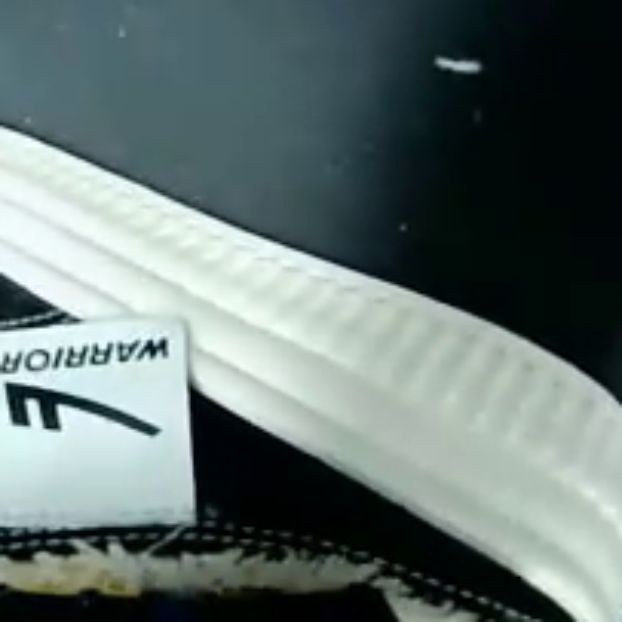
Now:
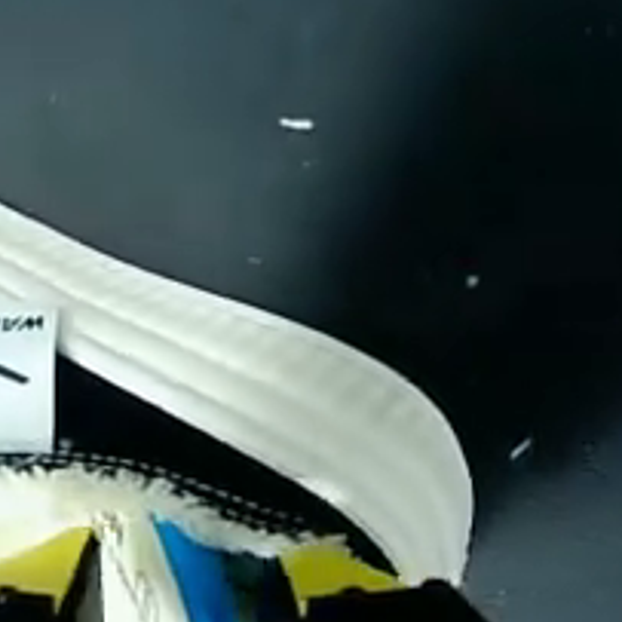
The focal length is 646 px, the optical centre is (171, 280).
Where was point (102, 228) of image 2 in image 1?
[206, 184]
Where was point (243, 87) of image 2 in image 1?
[378, 13]
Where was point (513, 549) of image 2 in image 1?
out of view
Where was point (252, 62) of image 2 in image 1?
out of view
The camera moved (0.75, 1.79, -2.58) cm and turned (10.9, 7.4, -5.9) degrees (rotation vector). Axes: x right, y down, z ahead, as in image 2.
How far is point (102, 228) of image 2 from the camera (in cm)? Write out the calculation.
In image 1: (206, 184)
Lens distortion: small
Without the rotation = (206, 184) rotated by (-10.9, -7.4, 5.9) degrees = (126, 307)
Parallax in y = 307 − 228 = 79 px
Pixels from centre = 307 − 280 = 27 px
Depth = (focal length × move down − pixels from centre × move ahead) / parallax = (646 × 1.79 − 27 × (-2.58)) / 79 = (1156.34 − (-69.66)) / 79 = 1226 / 79 = 15.5 cm
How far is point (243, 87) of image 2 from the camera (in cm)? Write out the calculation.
In image 1: (378, 13)
Lens distortion: too large to triangulate
Estimated depth ≈ 11.9 cm
